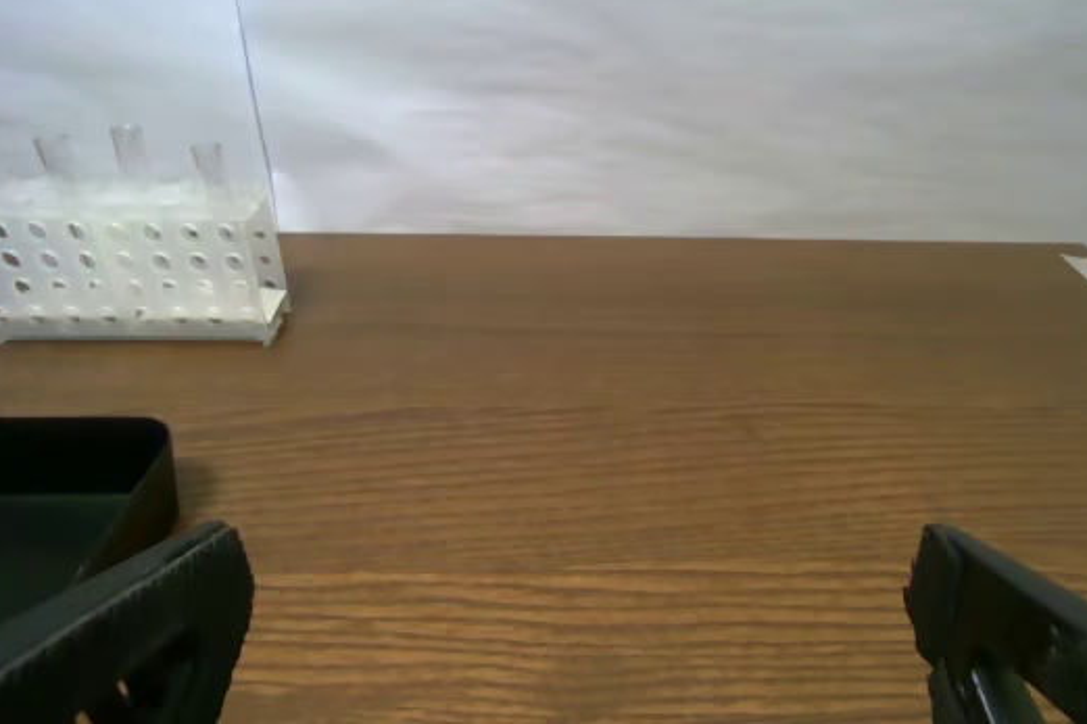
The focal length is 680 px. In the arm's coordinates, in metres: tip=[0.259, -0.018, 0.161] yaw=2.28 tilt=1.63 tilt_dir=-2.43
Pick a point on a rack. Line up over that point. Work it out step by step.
Rack: at (115, 272)
Going straight down, the gripper lands: below the picture
Gap right in the picture ≈ -0.306 m
Gap up in the picture ≈ 0.301 m
Picture right, in the arm's axes = (cos(yaw), sin(yaw)) = (cos(2.28), sin(2.28)) = (-0.651, 0.759)
Picture up, in the arm's axes = (-sin(yaw), cos(yaw)) = (-0.759, -0.651)
Move = gap right · picture right + gap up · picture up = -0.306 · (-0.651, 0.759) + 0.301 · (-0.759, -0.651) = (-0.029, -0.428) m
Target = tip + move = (0.259, -0.018) + (-0.029, -0.428) = (0.230, -0.446) m
Length of the move = √((-0.029)² + (-0.428)²) = 0.429 m
Already lined up (within 0.02 m)? 0.429 ≥ 0.02, so no
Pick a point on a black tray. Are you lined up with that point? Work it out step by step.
Black tray: at (17, 520)
Going straight down, the gripper lands: below the picture
Gap right in the picture ≈ -0.263 m
Gap up in the picture ≈ 0.141 m
Picture right, in the arm's axes = (cos(yaw), sin(yaw)) = (cos(2.28), sin(2.28)) = (-0.651, 0.759)
Picture up, in the arm's axes = (-sin(yaw), cos(yaw)) = (-0.759, -0.651)
Move = gap right · picture right + gap up · picture up = -0.263 · (-0.651, 0.759) + 0.141 · (-0.759, -0.651) = (0.064, -0.291) m
Target = tip + move = (0.259, -0.018) + (0.064, -0.291) = (0.323, -0.309) m
Length of the move = √(0.064² + (-0.291)²) = 0.298 m
Lined up (within 0.02 m)? 0.298 ≥ 0.02, so no
